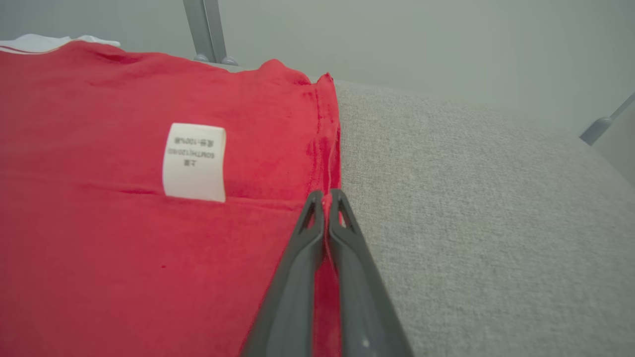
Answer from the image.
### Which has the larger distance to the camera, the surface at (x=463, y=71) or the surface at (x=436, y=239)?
the surface at (x=463, y=71)

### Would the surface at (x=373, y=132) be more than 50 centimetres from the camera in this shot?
no

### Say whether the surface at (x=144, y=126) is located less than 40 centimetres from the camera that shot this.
yes

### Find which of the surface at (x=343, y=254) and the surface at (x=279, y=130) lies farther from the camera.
the surface at (x=279, y=130)

